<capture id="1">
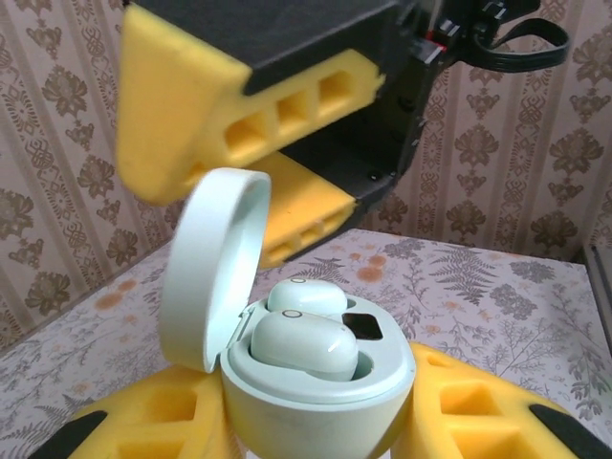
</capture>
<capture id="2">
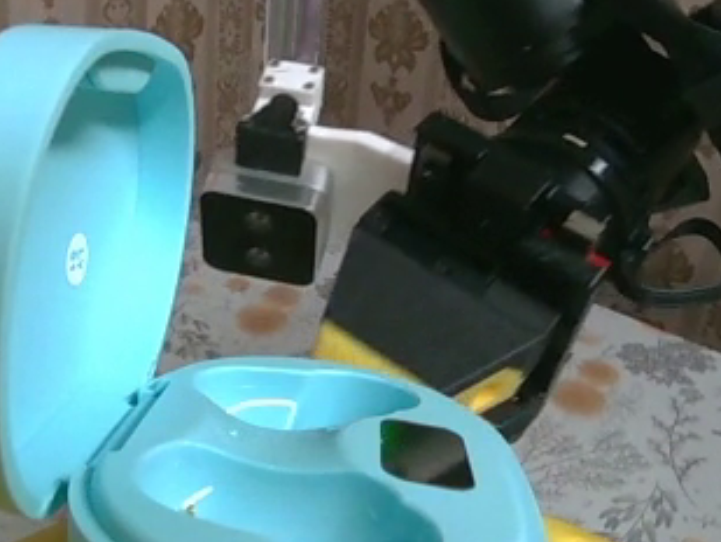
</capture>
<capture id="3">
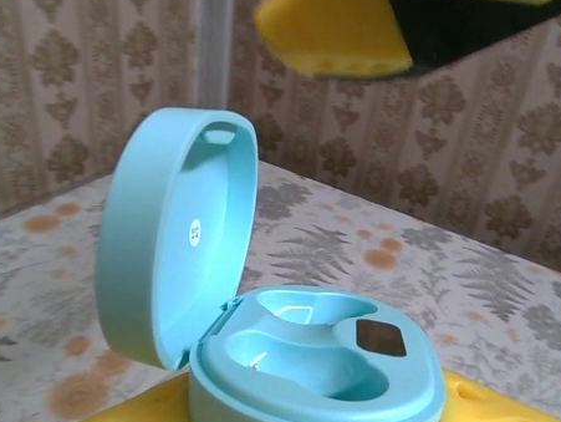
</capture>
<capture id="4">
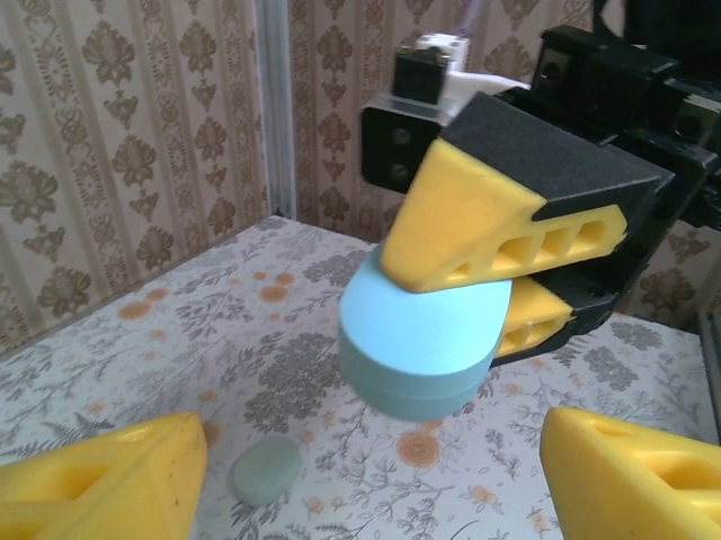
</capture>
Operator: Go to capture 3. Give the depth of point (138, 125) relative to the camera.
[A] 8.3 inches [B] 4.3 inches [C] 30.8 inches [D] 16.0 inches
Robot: C
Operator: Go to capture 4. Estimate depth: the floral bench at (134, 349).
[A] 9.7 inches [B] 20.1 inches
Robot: B
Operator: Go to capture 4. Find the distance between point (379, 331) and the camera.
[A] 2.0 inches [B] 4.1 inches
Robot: B
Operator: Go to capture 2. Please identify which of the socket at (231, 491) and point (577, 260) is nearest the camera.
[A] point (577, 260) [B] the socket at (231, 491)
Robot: B
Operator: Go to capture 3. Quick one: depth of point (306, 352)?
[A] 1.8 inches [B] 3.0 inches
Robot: B
